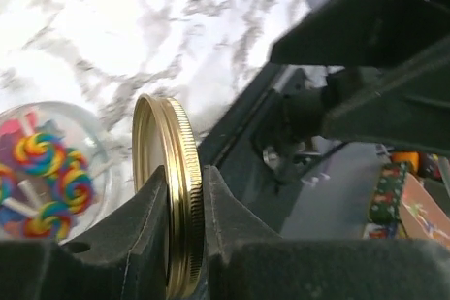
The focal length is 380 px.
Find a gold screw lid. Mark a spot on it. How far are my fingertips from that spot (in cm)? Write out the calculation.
Where the fingertips would meet: pixel (191, 175), depth ≈ 14.9 cm
Gold screw lid: pixel (160, 132), depth ≈ 13.2 cm
Ahead = object depth - fingertip depth = 13.2 - 14.9 = -1.7 cm
Right of the fingertips ≈ -1.0 cm
Down from the fingertips ≈ -1.7 cm
Distance = sqrt(ahead^2 + right^2 + down^2) = sqrt((-1.7)^2 + (-1.0)^2 + (-1.7)^2) = 2.6 cm
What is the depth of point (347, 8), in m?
0.224
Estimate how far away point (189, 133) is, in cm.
13.2
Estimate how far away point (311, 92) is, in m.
0.493
